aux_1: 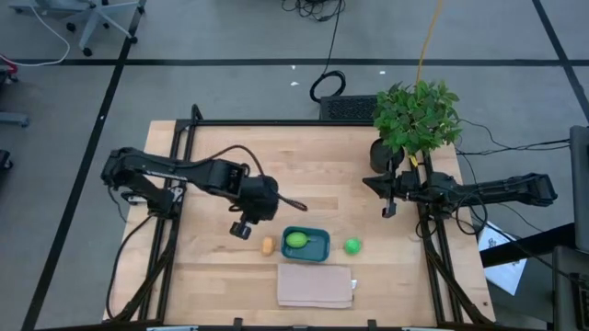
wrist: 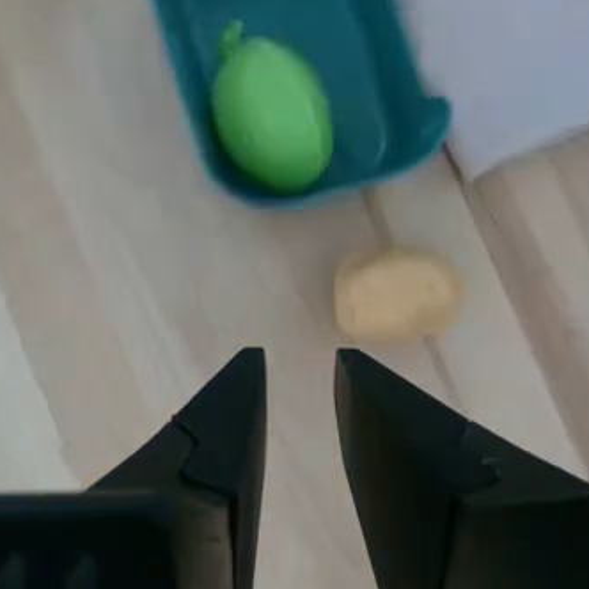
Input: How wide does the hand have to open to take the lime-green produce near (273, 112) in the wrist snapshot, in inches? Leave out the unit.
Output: 2.6
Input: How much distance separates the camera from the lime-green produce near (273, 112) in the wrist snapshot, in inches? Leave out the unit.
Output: 9.8
